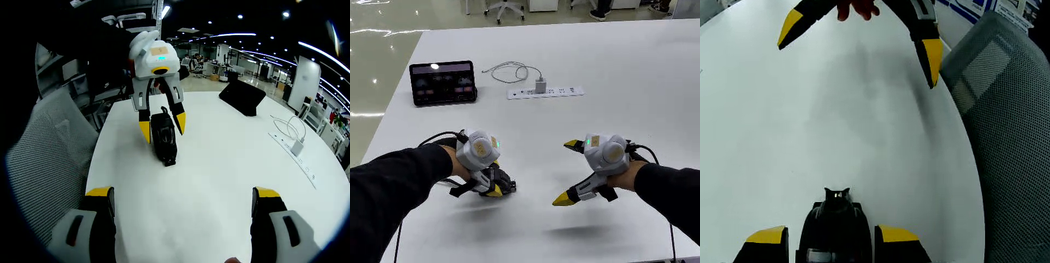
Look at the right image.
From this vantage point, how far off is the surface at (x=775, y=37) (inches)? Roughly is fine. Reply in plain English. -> The camera's distance to the surface at (x=775, y=37) comes out to 13 inches.
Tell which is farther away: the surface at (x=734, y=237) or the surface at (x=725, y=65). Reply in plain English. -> Of the surface at (x=734, y=237) and the surface at (x=725, y=65), the camera is farther from the surface at (x=725, y=65).
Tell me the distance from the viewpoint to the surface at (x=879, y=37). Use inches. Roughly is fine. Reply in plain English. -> Looking through the camera, the surface at (x=879, y=37) is about 15 inches away.
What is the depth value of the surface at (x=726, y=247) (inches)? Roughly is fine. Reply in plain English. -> As far as I can tell, the surface at (x=726, y=247) is 4 inches from the camera.
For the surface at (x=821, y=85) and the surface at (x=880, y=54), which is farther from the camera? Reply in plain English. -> From the camera's viewpoint, the farther of the surface at (x=821, y=85) and the surface at (x=880, y=54) is the surface at (x=880, y=54).
